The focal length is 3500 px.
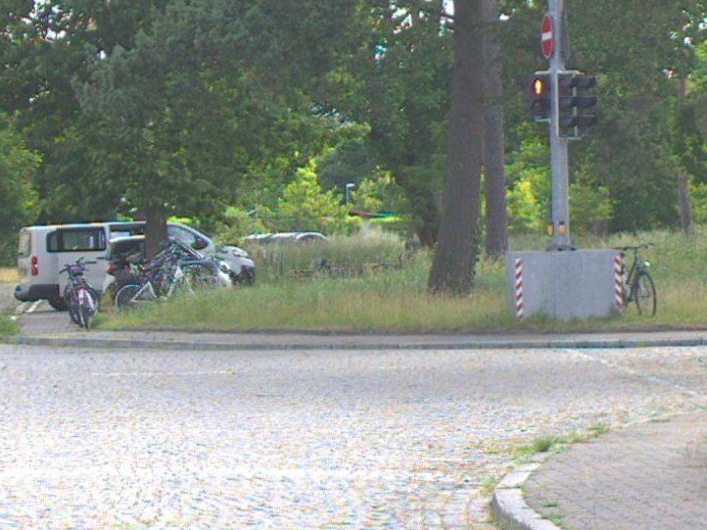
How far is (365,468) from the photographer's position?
22.7 meters

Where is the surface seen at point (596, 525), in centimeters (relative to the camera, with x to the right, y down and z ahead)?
(119, 126, 1718)

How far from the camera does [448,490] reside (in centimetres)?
2117

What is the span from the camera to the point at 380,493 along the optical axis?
67.8 ft

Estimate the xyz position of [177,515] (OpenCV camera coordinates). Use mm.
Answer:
(-953, 1348, 18924)

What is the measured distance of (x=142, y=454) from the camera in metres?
23.8

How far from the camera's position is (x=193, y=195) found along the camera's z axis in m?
66.6

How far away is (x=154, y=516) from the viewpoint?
18884 mm

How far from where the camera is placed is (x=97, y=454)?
78.3ft

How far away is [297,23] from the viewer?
50.9 m

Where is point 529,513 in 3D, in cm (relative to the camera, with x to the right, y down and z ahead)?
(92, 129, 1826)

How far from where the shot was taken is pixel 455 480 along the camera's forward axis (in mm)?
21950
